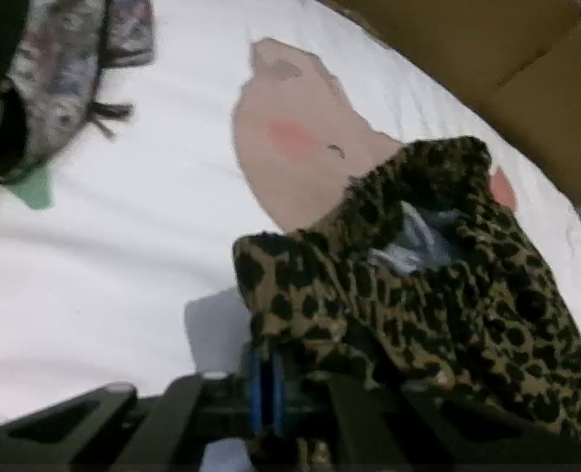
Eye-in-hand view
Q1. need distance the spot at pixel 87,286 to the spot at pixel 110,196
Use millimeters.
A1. 54

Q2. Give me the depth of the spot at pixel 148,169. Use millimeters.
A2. 249

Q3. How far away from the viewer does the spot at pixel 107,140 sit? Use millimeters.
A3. 242

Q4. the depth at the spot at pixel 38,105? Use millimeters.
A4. 190

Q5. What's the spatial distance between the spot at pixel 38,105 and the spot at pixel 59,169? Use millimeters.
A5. 41

